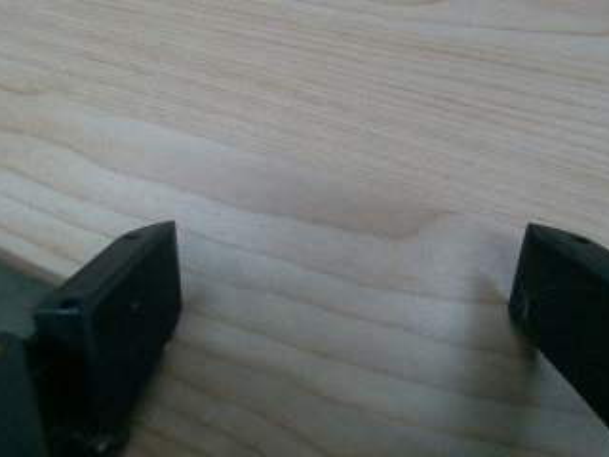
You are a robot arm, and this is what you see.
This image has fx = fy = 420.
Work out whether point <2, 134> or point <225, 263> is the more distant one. point <2, 134>
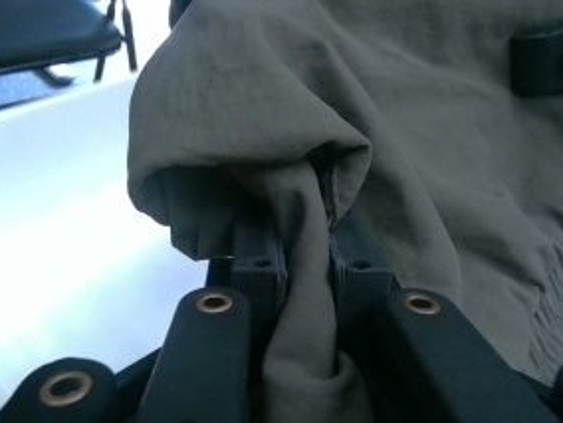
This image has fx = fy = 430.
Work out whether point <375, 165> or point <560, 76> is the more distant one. point <560, 76>
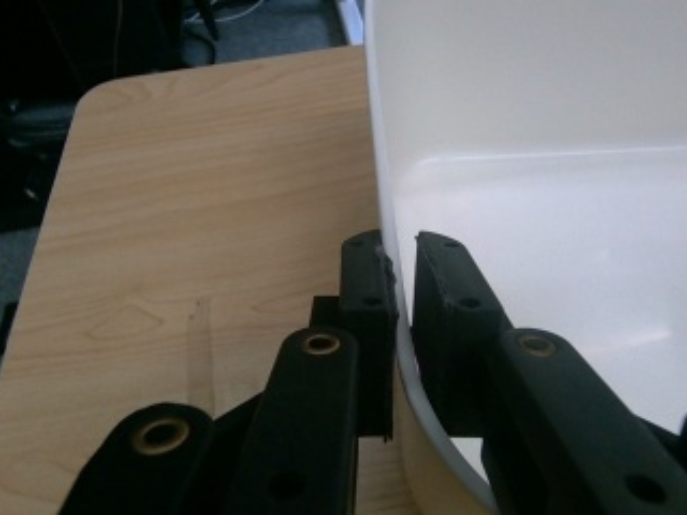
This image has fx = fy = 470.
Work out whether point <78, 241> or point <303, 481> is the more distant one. point <78, 241>
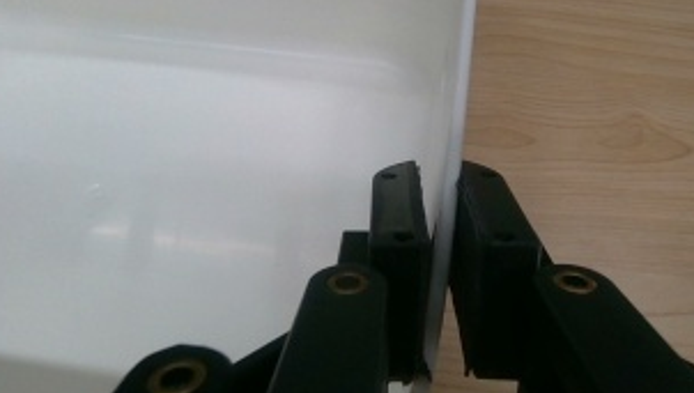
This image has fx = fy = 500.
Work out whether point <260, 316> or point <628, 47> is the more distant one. point <628, 47>
